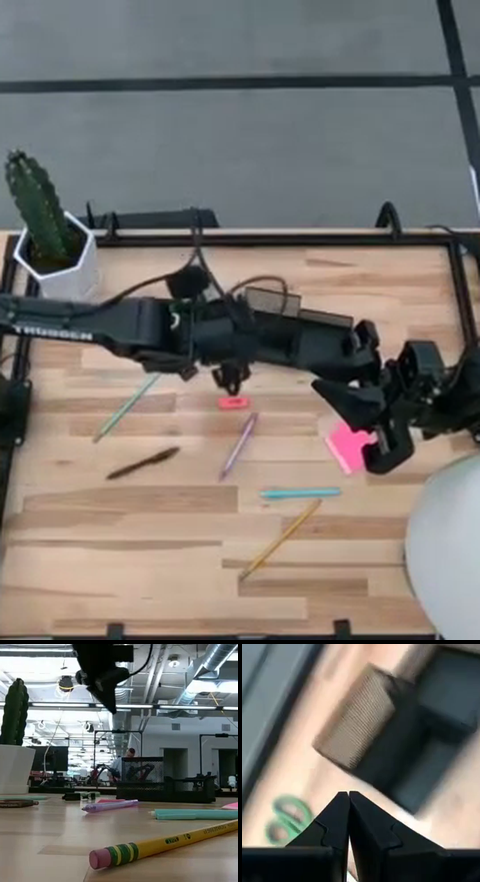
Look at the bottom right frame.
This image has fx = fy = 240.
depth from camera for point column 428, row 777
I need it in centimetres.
29.1 cm

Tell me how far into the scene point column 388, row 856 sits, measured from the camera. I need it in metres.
0.059 m

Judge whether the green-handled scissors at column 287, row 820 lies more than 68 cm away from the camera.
no

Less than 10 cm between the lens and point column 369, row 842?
yes

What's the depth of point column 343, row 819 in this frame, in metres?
0.076 m

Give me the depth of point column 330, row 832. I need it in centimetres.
6.6 cm

